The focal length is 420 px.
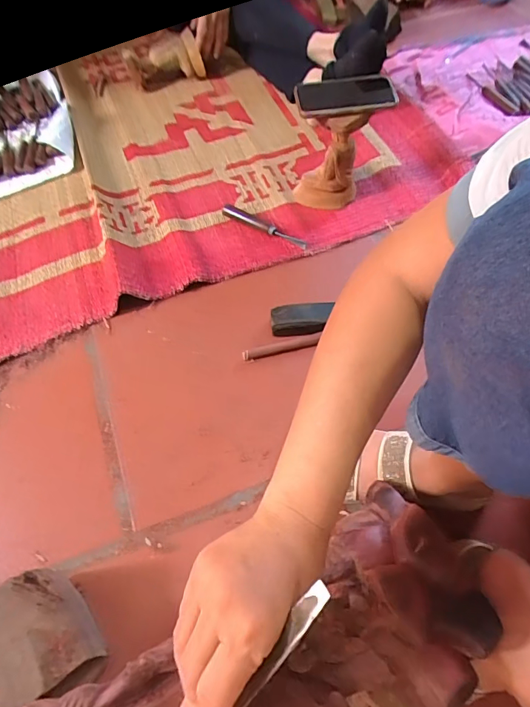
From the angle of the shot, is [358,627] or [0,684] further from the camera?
[0,684]

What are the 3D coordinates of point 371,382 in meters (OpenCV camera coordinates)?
(0.076, 0.021, 0.300)

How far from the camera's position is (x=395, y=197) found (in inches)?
30.51

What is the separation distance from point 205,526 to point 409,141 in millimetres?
804

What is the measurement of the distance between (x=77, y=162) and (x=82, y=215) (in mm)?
147

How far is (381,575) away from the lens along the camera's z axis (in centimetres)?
34.2

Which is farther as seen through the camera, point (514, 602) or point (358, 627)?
point (514, 602)

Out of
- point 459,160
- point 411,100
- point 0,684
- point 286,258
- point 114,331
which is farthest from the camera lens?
point 411,100

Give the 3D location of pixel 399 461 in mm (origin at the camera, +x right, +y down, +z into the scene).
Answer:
(147, 118, 460)

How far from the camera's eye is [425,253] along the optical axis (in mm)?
288

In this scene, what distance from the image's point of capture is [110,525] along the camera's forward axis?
511 mm

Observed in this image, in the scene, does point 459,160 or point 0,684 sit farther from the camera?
point 459,160

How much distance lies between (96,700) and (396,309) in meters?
0.359

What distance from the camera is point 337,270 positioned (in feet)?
2.357

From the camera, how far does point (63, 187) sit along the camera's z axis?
2.654ft

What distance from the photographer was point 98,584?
0.479m

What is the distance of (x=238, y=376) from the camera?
0.605 meters

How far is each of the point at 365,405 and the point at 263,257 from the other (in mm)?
460

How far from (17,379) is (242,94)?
0.772 meters

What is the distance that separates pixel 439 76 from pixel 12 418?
3.559 ft

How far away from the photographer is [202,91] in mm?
935

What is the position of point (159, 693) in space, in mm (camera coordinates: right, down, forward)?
(-80, 257, 318)

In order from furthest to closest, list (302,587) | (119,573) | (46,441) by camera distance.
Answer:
(46,441), (119,573), (302,587)
